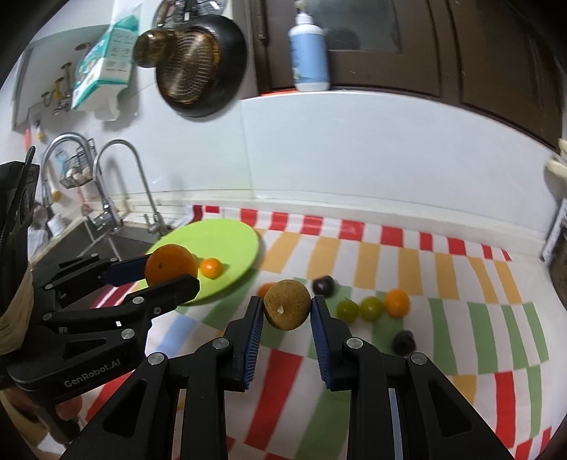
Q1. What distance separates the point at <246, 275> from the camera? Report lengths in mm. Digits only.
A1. 319

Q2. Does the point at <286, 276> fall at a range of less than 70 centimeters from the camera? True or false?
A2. true

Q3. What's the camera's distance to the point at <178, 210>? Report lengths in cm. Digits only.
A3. 51.9

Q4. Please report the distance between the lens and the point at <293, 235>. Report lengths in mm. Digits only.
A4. 397

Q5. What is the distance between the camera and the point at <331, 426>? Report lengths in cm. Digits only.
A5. 14.1

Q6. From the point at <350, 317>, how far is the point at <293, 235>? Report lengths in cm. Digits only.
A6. 20.5

